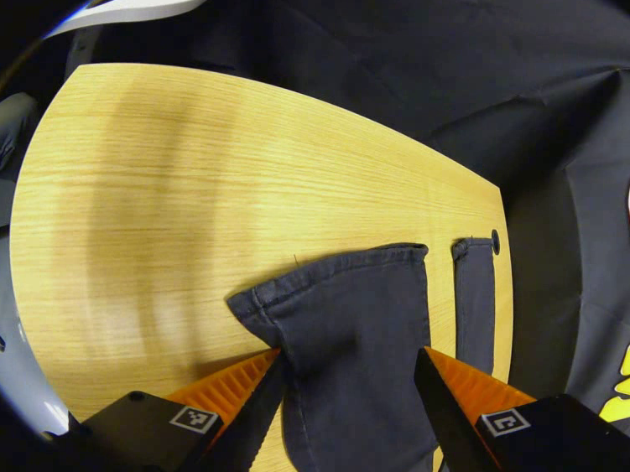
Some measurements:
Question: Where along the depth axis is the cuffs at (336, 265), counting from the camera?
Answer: 16.2 cm

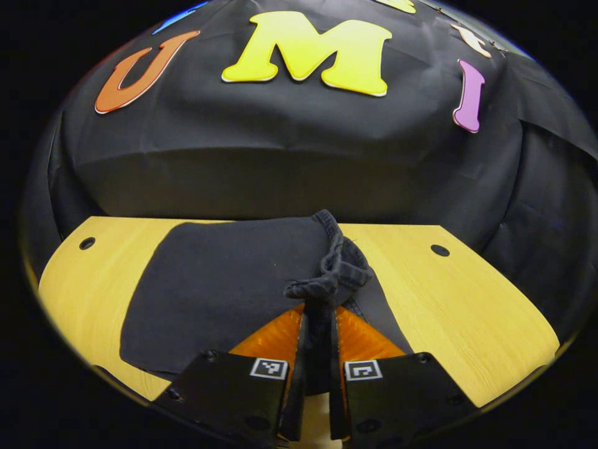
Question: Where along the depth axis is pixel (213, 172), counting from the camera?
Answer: 37.7 cm

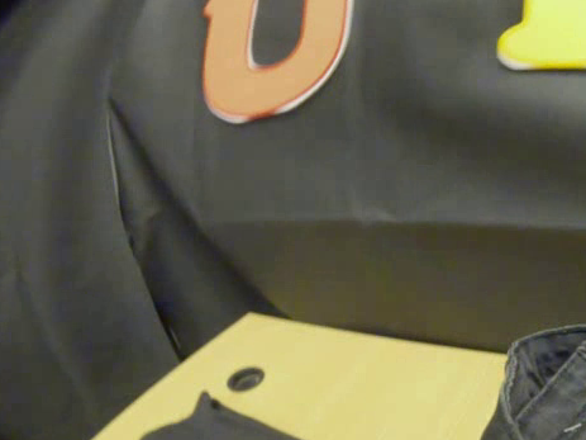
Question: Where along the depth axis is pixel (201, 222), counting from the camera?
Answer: 62.9 cm

